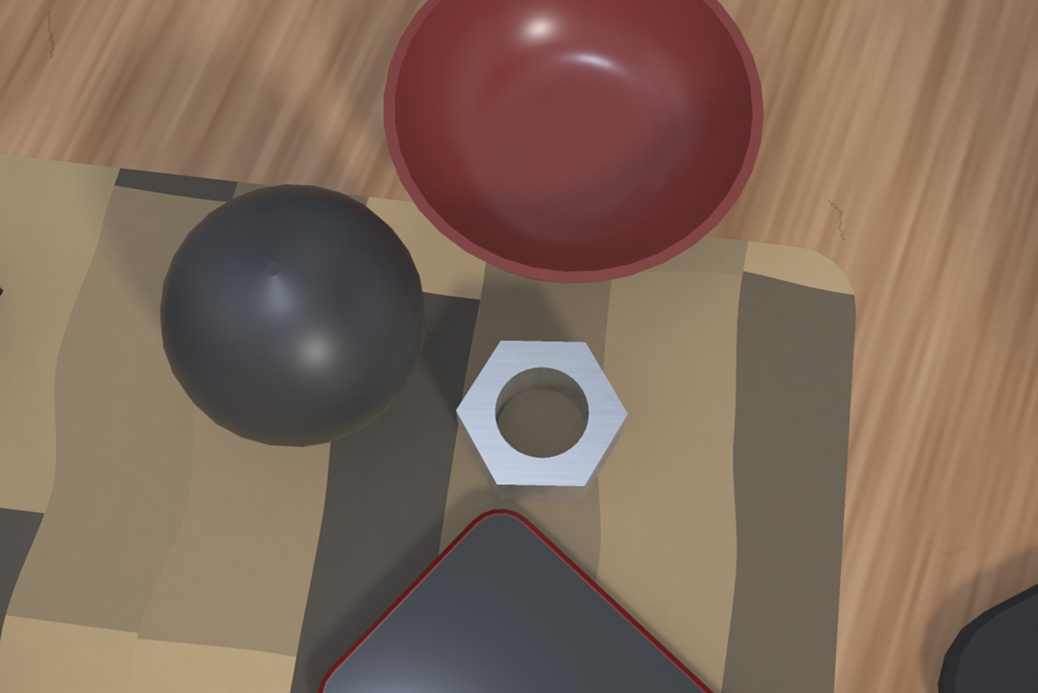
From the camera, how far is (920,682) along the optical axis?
0.375 metres

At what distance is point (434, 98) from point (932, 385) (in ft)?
0.524

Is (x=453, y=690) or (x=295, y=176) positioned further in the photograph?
(x=295, y=176)

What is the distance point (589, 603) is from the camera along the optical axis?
1.223ft

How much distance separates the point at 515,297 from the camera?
16.03 inches

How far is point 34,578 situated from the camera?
383 millimetres

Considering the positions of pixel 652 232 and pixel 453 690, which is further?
pixel 652 232

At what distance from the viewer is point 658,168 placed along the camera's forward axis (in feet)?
1.361

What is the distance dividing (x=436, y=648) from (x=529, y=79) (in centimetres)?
16.5

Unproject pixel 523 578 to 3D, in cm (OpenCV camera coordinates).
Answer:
(0.1, 6.0, 37.5)

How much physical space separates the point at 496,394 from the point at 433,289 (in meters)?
0.046

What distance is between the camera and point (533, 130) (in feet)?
1.374

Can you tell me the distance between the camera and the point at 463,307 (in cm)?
40.6

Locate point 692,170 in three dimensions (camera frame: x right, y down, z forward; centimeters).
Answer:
(4.9, -5.0, 40.8)

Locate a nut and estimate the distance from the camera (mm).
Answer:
[552,374], 384 mm

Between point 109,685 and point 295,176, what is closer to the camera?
point 109,685

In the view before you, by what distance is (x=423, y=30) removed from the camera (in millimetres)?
401

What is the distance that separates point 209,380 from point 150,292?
0.073 metres
